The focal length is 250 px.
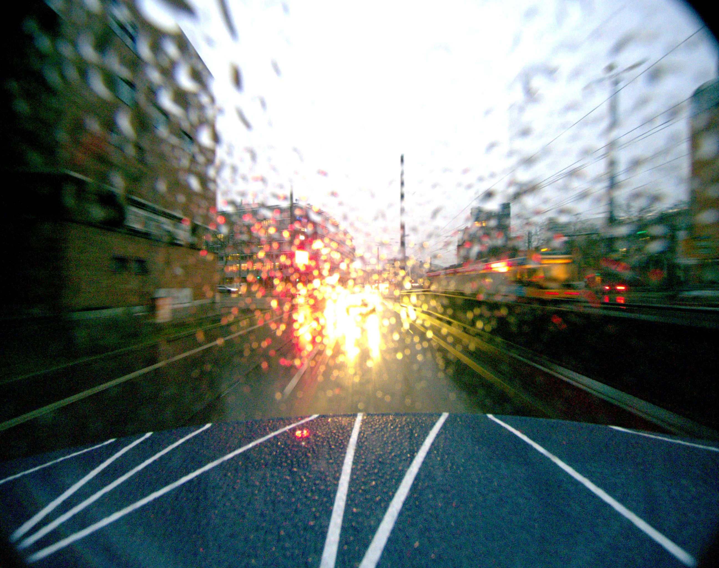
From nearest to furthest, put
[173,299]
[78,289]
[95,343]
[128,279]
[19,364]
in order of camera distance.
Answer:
[19,364], [95,343], [78,289], [128,279], [173,299]

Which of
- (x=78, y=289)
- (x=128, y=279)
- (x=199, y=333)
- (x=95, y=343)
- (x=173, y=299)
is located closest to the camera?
(x=95, y=343)

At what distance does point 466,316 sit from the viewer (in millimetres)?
6036

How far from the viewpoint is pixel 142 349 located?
7058 millimetres

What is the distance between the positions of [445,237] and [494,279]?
6150mm

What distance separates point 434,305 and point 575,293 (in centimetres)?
912

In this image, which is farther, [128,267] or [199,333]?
[128,267]

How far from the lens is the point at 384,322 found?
34.8 feet

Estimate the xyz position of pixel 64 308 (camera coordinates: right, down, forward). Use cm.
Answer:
(-1273, 92, 1085)

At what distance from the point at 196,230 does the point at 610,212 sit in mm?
29267

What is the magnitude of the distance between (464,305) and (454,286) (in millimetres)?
990

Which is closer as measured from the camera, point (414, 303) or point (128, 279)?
point (414, 303)

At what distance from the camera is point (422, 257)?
48.5 meters

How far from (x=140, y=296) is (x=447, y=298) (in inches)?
664

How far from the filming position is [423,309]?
10226 millimetres

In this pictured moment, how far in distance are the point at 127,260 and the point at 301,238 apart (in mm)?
60242

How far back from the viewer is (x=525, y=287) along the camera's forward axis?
47.5 ft

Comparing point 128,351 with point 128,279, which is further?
point 128,279

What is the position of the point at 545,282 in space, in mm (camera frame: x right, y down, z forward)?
(11110, -275, 15218)

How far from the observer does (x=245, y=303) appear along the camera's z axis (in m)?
22.2

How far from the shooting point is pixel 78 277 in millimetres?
11340

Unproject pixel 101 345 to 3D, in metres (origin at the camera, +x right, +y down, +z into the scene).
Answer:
(-6.94, 1.58, 6.76)

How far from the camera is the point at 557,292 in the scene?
12.8 meters
